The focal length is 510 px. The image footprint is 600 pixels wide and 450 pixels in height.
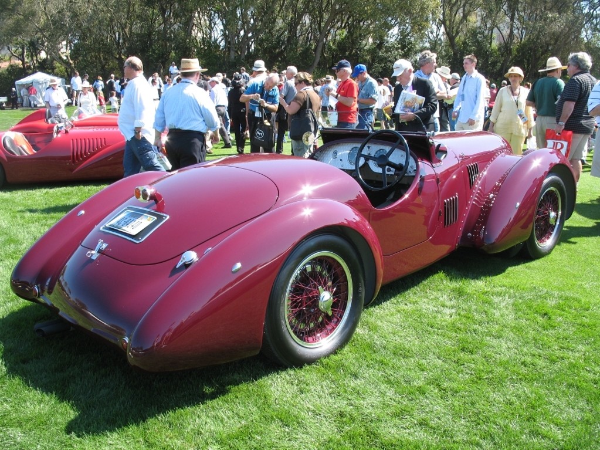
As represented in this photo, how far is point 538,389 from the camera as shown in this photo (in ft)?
9.07

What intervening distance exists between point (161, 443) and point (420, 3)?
1458 inches

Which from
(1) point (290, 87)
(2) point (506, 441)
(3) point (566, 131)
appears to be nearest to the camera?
(2) point (506, 441)

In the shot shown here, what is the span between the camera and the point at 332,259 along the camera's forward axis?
2.97 metres

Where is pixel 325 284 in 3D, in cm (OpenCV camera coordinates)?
(15, 35, 297)

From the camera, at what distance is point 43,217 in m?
6.23

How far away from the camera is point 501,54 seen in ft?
135

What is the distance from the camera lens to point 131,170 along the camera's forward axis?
6.59 meters

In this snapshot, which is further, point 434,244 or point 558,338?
point 434,244

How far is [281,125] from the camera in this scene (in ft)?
34.5

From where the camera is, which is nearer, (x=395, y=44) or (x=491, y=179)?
(x=491, y=179)

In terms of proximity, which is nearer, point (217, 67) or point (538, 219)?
point (538, 219)

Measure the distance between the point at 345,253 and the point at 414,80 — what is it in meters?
4.22

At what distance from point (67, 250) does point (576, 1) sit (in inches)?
1727

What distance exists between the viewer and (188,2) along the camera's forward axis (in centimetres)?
3519

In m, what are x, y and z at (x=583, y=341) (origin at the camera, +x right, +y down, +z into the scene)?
(1.84, 0.75, 3.29)

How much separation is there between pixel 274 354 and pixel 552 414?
1441 millimetres

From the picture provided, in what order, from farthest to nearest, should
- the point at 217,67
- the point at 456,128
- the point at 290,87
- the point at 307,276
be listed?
1. the point at 217,67
2. the point at 290,87
3. the point at 456,128
4. the point at 307,276

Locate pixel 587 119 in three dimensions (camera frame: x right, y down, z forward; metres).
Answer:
(3.71, -1.36, 6.56)

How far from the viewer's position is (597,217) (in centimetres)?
650

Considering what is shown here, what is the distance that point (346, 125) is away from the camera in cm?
780

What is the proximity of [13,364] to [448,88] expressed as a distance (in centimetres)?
971

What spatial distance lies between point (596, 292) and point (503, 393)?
1.87m
